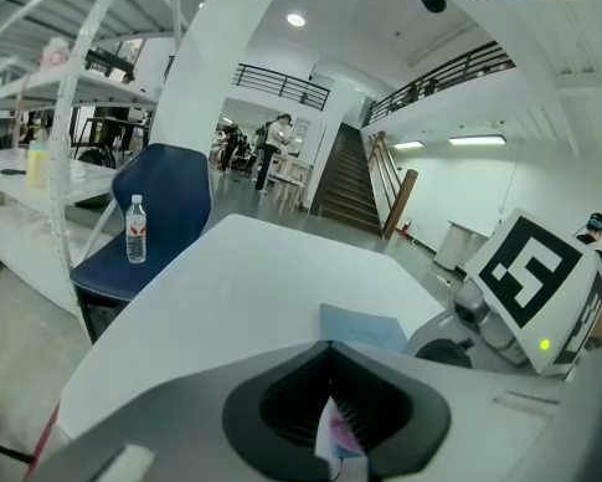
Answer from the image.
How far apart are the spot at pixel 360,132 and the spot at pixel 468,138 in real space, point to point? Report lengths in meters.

2.93 m

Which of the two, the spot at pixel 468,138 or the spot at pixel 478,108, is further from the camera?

The spot at pixel 468,138

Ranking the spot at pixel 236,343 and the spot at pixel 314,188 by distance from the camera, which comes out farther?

The spot at pixel 314,188

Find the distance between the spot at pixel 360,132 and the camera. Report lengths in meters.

4.58 m

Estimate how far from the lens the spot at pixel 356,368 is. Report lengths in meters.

0.07 m

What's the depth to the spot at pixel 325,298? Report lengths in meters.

0.32 m

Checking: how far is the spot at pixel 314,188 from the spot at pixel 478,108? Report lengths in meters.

2.87 m

